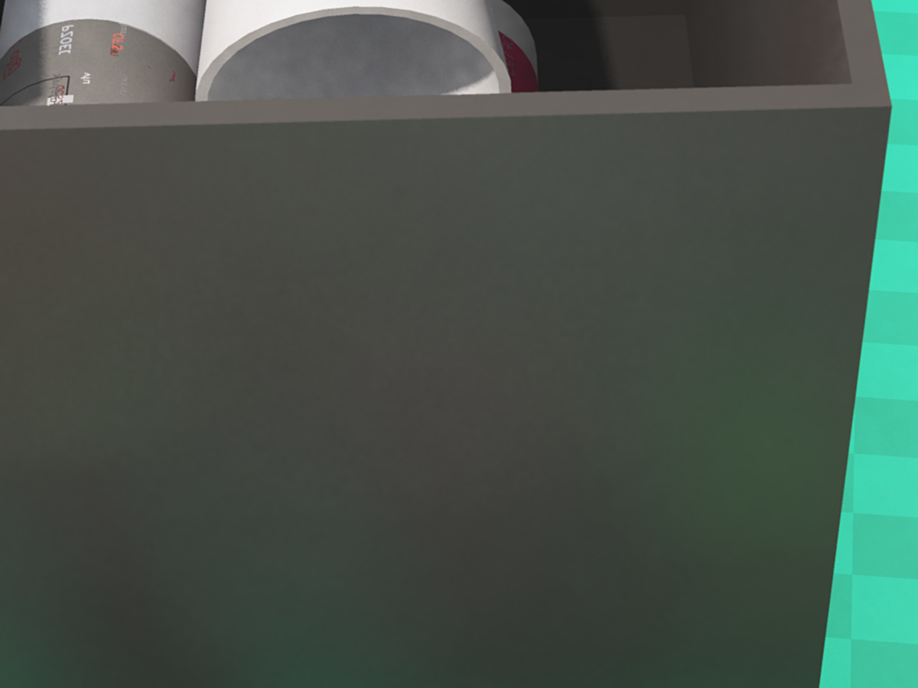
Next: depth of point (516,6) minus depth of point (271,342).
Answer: 31.6 centimeters
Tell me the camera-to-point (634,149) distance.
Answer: 48.3 centimeters
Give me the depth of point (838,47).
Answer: 49.8 centimeters
